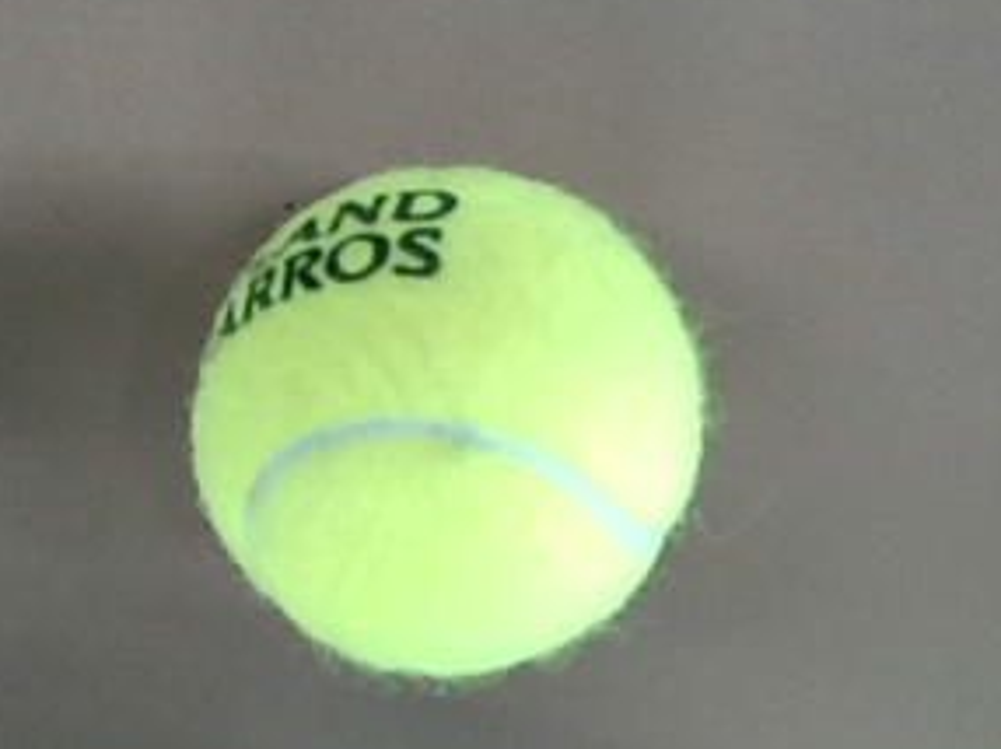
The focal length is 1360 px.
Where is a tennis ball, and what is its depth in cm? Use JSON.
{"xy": [449, 383], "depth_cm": 15.3}
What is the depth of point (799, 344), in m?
0.216
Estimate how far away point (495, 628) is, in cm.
16.2
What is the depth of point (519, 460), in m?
0.153
